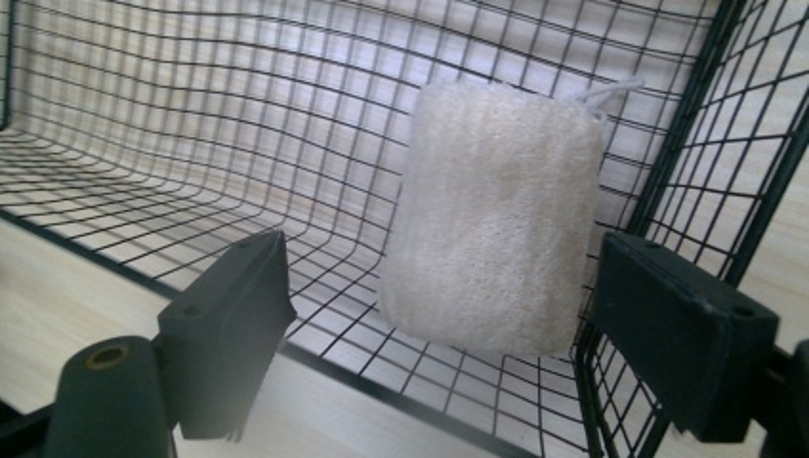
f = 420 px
required jaw opening for the pale loofah sponge - 57 millimetres
d(the pale loofah sponge near x=483, y=262, the basket near x=207, y=117) - 175 millimetres
the pale loofah sponge/the basket farther from lens - the basket
